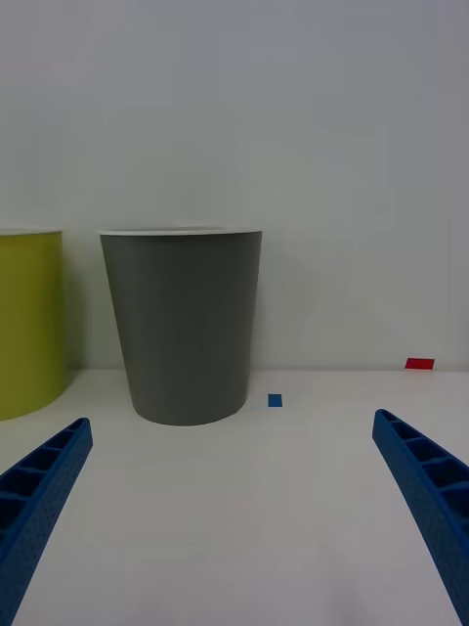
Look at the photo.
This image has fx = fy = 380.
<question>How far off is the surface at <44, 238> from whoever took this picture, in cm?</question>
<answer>46 cm</answer>
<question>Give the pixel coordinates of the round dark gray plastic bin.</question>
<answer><186, 333></answer>
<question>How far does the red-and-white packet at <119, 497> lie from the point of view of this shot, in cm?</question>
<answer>This photo doesn't show any red-and-white packet.</answer>
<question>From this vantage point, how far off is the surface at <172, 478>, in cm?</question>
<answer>37 cm</answer>
